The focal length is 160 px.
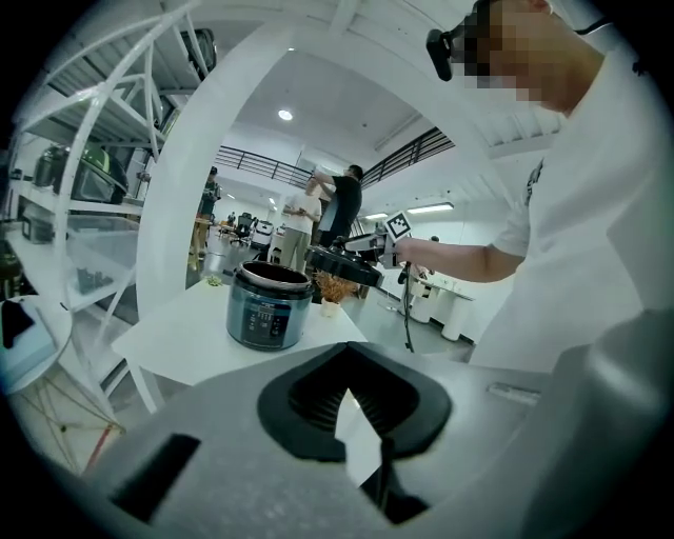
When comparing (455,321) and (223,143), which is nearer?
(455,321)

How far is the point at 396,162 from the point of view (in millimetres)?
3318

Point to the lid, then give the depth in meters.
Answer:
(342, 264), 0.357 meters

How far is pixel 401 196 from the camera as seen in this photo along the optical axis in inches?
140.91

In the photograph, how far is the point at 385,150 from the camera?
16.052 feet

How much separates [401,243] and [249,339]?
0.47 metres

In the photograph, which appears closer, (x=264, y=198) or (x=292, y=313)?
(x=292, y=313)

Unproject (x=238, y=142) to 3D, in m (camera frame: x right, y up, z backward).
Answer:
(-3.856, 4.669, -4.404)

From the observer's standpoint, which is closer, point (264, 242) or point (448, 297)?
point (448, 297)

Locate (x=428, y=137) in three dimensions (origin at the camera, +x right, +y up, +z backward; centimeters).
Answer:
(173.3, 260.5, -241.5)

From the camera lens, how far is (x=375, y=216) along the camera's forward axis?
5005 mm

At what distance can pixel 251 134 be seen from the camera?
4.39 metres

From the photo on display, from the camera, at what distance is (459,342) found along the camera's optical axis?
2132 millimetres

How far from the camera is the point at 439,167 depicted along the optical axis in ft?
6.84

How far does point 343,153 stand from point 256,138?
3.37 m

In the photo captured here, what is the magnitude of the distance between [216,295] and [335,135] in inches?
261.03

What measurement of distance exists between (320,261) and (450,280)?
126.86 inches

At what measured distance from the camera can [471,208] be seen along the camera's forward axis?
2553 mm
